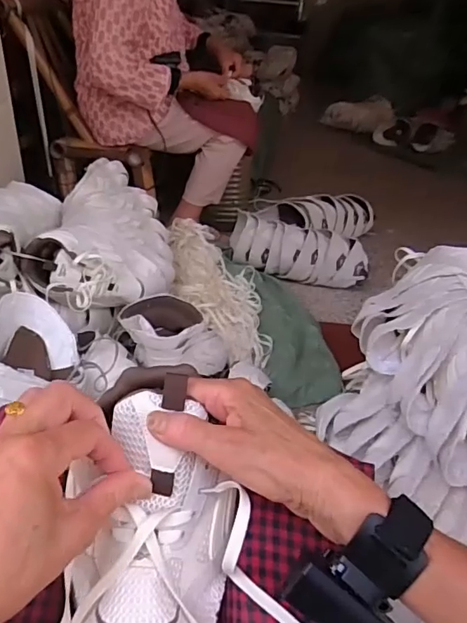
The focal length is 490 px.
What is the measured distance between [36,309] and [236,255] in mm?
630

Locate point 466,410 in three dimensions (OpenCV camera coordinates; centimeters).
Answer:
(29.5, 12.6, 61.8)

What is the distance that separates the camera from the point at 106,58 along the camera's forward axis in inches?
44.51

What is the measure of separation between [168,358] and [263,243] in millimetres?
573

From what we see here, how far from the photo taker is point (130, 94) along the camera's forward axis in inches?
46.32

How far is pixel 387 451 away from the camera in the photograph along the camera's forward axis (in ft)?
2.339

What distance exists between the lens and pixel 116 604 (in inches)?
11.64

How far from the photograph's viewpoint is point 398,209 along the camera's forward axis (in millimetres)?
2153

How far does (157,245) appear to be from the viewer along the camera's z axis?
3.435ft

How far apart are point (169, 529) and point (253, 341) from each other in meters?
0.777

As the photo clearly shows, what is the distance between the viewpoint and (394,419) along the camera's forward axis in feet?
2.382

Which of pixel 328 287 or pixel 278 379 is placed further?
pixel 328 287

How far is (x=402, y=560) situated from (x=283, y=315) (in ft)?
3.044

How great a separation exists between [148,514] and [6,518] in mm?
96

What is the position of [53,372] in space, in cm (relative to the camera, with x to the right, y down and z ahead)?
(-29.5, 10.0, 80.1)

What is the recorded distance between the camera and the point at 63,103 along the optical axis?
1344 mm

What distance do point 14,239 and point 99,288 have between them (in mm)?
164

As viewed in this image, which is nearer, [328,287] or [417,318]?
[417,318]

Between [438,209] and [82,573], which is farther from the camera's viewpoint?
[438,209]

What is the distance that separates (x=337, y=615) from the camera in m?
0.283

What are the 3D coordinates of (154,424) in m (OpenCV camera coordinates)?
(-0.051, 0.072, 0.312)

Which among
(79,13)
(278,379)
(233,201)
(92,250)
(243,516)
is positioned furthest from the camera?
(233,201)

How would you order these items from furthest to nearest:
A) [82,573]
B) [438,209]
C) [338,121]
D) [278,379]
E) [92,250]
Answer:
[338,121], [438,209], [278,379], [92,250], [82,573]
